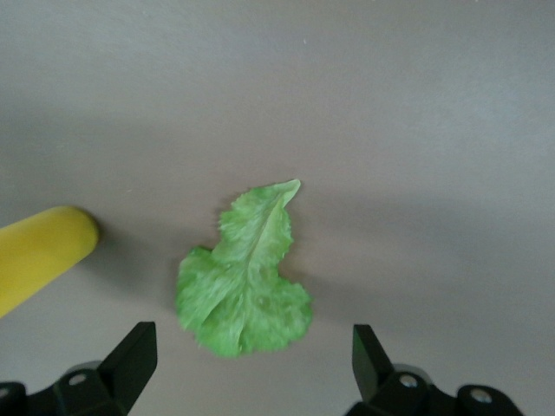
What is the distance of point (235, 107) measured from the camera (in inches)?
9.93

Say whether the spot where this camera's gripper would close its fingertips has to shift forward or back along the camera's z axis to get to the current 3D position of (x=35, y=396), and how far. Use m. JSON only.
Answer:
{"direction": "back", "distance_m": 0.059}

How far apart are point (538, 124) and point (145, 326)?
0.303m

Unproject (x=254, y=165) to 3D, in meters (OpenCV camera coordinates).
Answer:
(-0.020, -0.035, 0.264)

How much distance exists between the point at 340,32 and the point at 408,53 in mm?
52

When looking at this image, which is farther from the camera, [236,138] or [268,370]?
[268,370]

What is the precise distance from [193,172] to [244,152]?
0.142 feet

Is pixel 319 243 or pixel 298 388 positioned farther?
pixel 298 388

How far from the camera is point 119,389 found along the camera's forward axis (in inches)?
4.56

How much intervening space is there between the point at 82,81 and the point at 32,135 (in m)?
0.060

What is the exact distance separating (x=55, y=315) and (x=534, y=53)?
44.7 cm

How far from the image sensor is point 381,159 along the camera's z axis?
263 millimetres

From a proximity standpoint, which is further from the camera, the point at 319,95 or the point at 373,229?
the point at 373,229

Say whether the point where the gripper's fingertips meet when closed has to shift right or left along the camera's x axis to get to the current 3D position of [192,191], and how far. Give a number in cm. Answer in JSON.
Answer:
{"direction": "left", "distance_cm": 6.0}

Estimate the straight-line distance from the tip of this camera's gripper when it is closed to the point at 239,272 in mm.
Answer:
114

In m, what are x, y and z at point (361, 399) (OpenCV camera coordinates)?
(0.080, 0.187, 0.328)

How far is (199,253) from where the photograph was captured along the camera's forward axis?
277mm

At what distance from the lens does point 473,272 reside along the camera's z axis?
0.290 metres

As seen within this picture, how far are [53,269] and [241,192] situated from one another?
0.467 feet

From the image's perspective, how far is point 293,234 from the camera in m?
0.279

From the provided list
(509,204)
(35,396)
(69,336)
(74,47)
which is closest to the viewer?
(35,396)

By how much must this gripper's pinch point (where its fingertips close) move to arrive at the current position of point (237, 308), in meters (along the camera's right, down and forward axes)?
(-0.025, 0.025, 0.123)

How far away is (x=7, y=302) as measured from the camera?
0.622 ft

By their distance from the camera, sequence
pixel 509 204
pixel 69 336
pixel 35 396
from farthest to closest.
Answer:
pixel 69 336, pixel 509 204, pixel 35 396

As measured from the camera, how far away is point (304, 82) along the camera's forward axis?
0.811 feet

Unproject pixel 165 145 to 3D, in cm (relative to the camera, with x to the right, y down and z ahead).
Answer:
(-8.9, -5.0, 26.0)

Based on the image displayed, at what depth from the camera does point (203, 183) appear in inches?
10.56
